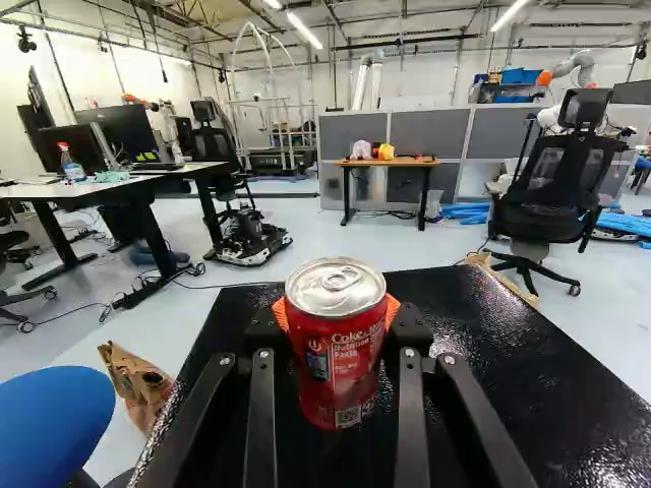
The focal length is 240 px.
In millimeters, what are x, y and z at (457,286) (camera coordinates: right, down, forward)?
(201, 52, 400)

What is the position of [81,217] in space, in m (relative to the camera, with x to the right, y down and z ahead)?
(-3.714, -0.556, 3.491)

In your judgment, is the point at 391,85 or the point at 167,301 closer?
the point at 167,301

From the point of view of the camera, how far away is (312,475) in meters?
0.187

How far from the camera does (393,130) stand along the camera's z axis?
267.0cm

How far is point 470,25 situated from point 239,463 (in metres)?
8.298

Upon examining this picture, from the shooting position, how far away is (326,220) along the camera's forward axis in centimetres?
302.5

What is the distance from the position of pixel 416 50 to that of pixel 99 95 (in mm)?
7166

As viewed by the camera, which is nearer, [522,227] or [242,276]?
[522,227]

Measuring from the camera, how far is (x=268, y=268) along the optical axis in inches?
80.18

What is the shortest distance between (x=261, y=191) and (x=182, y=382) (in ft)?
14.453

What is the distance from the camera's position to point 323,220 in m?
3.028

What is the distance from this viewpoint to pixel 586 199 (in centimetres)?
132.2

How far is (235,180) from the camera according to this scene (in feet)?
8.394

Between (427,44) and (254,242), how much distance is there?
6.801 meters

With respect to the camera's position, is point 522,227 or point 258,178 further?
point 258,178

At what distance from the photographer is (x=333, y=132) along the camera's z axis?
274.1cm
